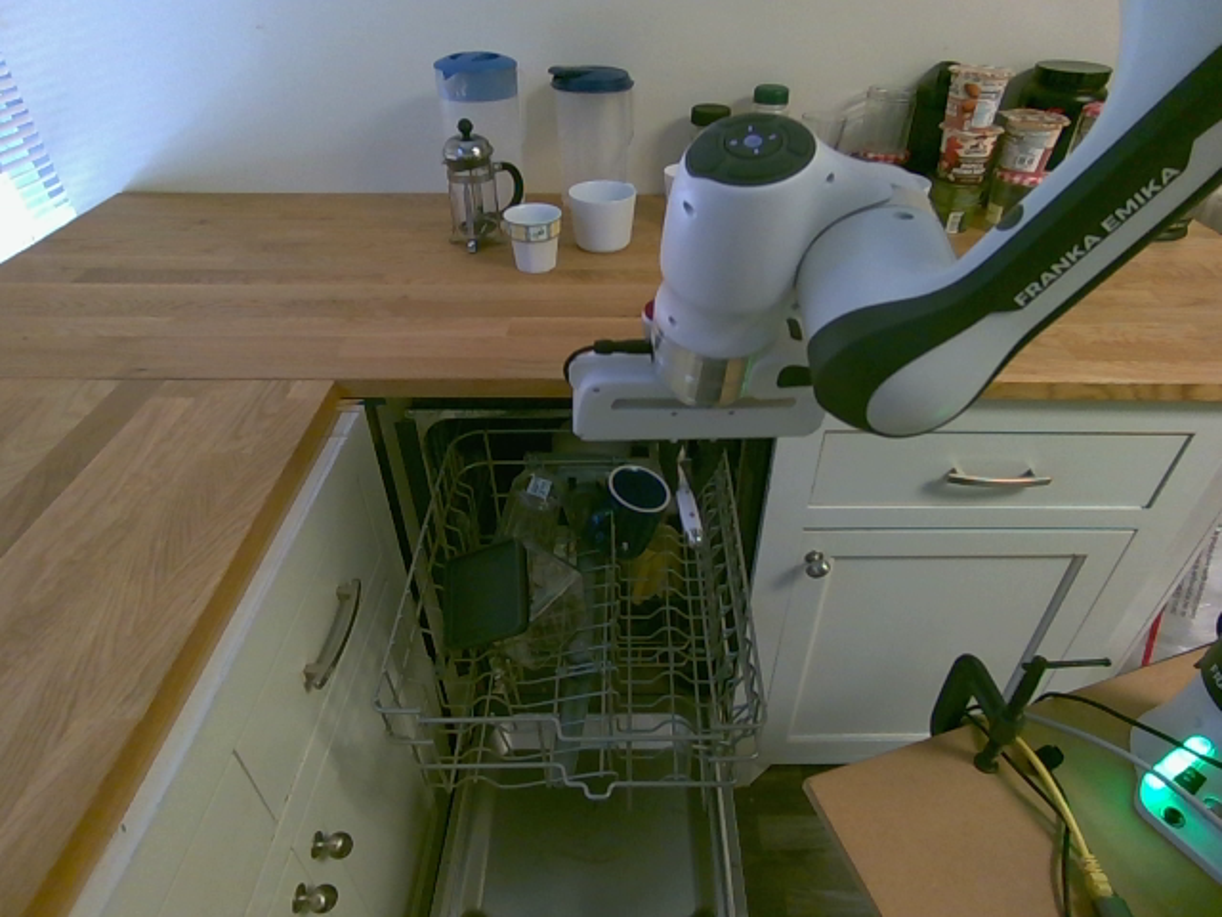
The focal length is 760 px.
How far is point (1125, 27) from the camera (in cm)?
34.4
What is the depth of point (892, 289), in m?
0.41
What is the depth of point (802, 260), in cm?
47.3
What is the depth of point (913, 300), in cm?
40.3
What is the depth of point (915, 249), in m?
0.43
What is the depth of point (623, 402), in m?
0.58
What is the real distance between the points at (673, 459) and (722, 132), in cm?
28.8
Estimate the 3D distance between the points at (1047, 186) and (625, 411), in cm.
31.3
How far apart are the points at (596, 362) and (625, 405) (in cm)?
4.5
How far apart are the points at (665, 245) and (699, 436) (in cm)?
18.9
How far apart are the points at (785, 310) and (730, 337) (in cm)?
4.7
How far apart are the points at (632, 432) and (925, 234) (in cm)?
25.9
